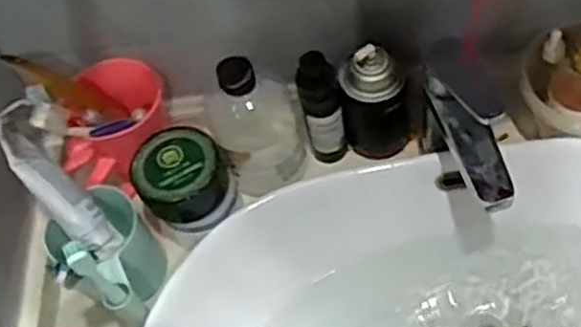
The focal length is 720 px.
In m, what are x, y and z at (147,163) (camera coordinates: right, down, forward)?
(-0.121, -0.001, 0.643)

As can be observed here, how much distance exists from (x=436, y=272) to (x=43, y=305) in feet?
1.19

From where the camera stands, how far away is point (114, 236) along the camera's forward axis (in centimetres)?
63.3

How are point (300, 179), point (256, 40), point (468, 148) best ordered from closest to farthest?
point (468, 148) → point (256, 40) → point (300, 179)

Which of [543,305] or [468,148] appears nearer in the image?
[468,148]

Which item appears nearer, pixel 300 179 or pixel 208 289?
pixel 208 289

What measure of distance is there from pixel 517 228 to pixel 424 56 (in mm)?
193

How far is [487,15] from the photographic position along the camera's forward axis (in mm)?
695

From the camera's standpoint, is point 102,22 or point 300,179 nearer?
point 102,22

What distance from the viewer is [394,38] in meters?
0.69

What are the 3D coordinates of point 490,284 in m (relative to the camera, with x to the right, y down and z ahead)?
(0.194, 0.118, 0.687)

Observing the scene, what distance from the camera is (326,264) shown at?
0.70 metres

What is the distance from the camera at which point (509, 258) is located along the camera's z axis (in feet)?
2.26

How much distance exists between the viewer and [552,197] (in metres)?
0.68

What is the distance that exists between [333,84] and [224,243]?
17.4 centimetres

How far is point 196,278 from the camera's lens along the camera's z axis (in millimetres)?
650

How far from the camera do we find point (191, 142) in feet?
2.13

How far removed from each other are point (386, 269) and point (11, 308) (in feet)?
1.09

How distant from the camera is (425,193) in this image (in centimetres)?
71.8

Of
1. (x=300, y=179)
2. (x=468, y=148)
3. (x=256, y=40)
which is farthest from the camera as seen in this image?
(x=300, y=179)

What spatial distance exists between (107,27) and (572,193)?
454 millimetres

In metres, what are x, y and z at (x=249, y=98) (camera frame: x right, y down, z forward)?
(-0.035, -0.057, 0.638)

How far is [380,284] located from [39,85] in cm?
34.7
